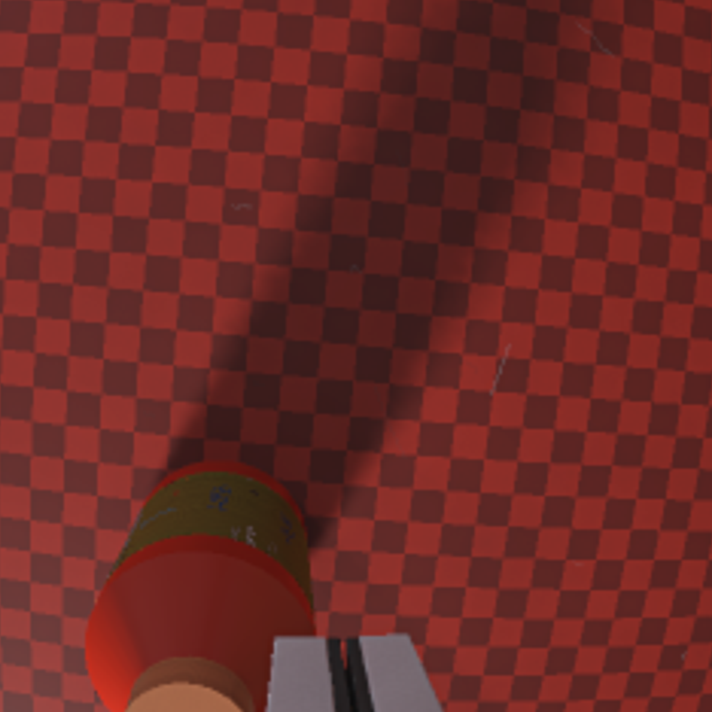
### Does the bottle at (199,622) lie beyond 0.082 metres of the camera? (Y/N)
Y.

### How far off is the surface at (409,135) from whoever took this picture? Answer in a sentence.
Seen from the camera, the surface at (409,135) lies at a depth of 0.295 metres.

### Depth reading at the surface at (126,473)? Answer in a sentence.
The depth of the surface at (126,473) is 0.303 metres.

### What's the range from the camera to the surface at (427,47)? Answer in a sentence.
From where the picture was taken, the surface at (427,47) is about 0.291 metres away.

### Compute the depth of the surface at (707,360) in camera coordinates. Answer in a sentence.
The camera is separated from the surface at (707,360) by 0.317 metres.

